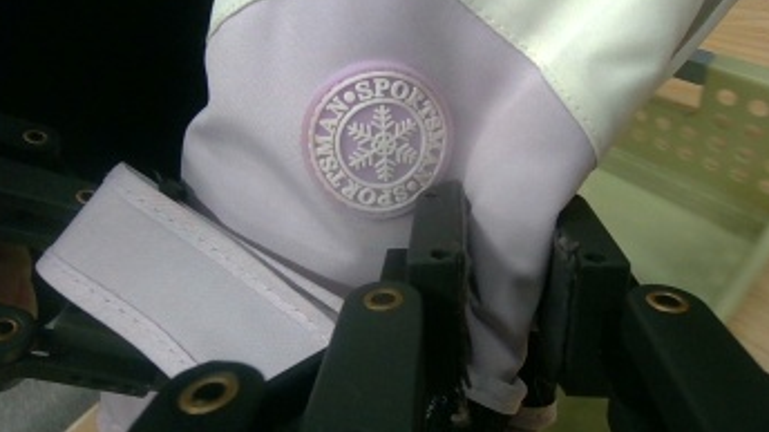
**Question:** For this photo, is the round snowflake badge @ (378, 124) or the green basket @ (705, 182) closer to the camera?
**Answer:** round snowflake badge

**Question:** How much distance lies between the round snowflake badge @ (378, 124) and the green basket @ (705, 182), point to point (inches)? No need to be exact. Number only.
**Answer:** 10

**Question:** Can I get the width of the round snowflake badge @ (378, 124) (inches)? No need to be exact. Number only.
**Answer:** 1

